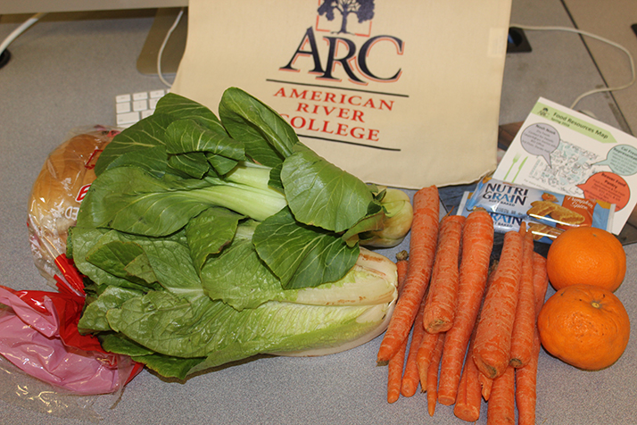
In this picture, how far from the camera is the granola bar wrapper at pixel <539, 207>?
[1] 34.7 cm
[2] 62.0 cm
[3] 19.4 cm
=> 2
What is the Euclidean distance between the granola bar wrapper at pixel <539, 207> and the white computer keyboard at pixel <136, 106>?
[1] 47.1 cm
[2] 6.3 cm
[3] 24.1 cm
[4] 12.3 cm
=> 1
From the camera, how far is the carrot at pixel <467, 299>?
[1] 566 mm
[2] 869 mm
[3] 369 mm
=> 1
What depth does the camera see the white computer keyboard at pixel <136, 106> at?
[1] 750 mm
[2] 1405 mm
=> 1
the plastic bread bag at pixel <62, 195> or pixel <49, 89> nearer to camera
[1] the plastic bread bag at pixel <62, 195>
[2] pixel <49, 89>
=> 1
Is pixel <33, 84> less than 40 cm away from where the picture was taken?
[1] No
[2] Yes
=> 1
